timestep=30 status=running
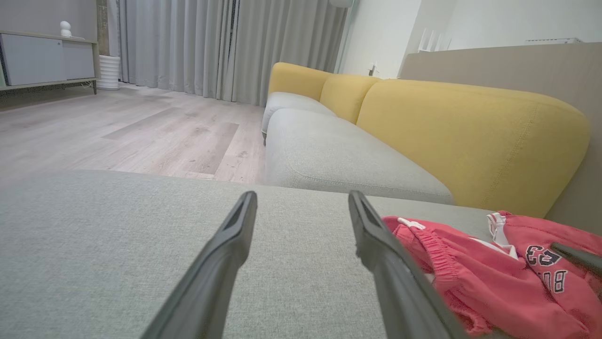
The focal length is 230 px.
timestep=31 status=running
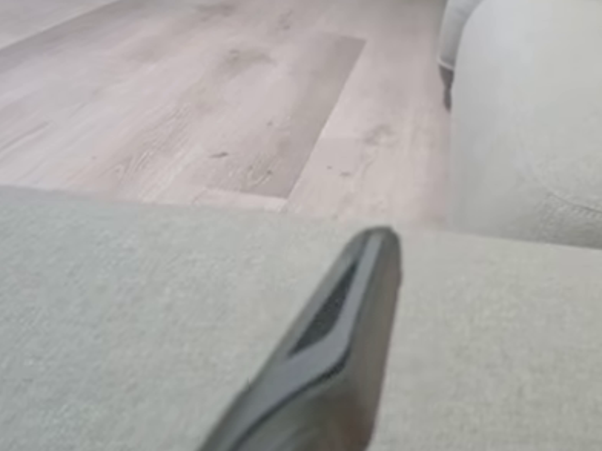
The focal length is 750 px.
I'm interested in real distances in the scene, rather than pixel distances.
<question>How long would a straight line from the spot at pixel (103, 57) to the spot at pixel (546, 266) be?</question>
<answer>5.4ft</answer>
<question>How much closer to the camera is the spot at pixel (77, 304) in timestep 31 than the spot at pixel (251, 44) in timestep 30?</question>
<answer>9.2ft</answer>
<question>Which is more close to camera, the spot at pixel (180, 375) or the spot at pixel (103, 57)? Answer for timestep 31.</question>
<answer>The spot at pixel (180, 375)</answer>
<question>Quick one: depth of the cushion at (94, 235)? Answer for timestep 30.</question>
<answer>0.7ft</answer>
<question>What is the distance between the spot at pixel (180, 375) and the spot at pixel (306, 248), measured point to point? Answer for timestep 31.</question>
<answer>0.4ft</answer>
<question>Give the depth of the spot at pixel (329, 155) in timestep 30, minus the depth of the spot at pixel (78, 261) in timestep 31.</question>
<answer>1.0ft</answer>
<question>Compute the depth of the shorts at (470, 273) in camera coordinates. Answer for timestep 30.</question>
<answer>0.6ft</answer>
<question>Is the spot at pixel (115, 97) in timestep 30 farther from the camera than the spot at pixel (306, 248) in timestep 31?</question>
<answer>Yes</answer>
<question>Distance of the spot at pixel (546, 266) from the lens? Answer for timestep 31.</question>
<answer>1.3ft</answer>
